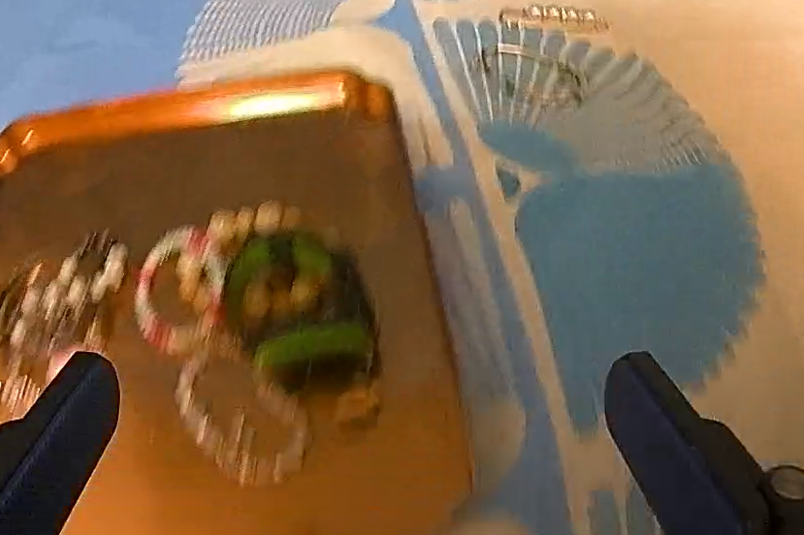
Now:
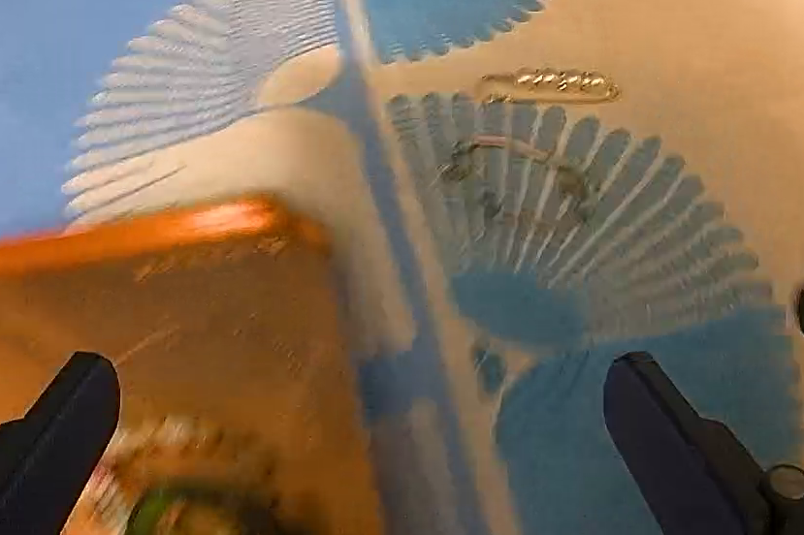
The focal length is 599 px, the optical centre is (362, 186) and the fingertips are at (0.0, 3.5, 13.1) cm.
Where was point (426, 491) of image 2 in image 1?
[464, 261]
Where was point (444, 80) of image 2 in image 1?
[474, 12]
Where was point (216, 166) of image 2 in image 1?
[299, 57]
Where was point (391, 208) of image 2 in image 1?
[435, 86]
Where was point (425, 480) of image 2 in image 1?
[463, 253]
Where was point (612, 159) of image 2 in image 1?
[601, 65]
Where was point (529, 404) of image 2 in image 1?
[540, 208]
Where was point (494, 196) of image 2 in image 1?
[511, 83]
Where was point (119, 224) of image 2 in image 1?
[227, 85]
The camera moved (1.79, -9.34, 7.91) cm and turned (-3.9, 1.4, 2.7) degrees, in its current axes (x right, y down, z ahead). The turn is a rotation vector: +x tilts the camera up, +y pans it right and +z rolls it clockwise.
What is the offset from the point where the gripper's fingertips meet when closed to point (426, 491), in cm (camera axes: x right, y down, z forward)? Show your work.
In image 1: (464, 261)
Lens distortion: too large to triangulate
Depth ≈ 19.1 cm
Right of the camera ≈ 2.3 cm
Down from the camera ≈ 10.8 cm
From the fingertips = (right, down, depth) - fingertips = (2.3, 10.8, 19.1) - (0.0, 3.5, 13.1) = (2.3, 7.3, 6.0) cm
Between the fingers? no
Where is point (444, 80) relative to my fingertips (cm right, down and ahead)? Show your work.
In image 1: (474, 12)
Lens distortion: too large to triangulate
Depth ≈ 30.0 cm
Right of the camera = (x - centre x) × depth / focal length = (444 - 362) × 30.0 / 599 = 4.1 cm
Down from the camera = (y - centre y) × depth / focal length = (80 - 186) × 30.0 / 599 = -5.3 cm
From the fingertips = (right, down, depth) - fingertips = (4.1, -5.3, 30.0) - (0.0, 3.5, 13.1) = (4.1, -8.8, 16.9) cm
Between the fingers? no
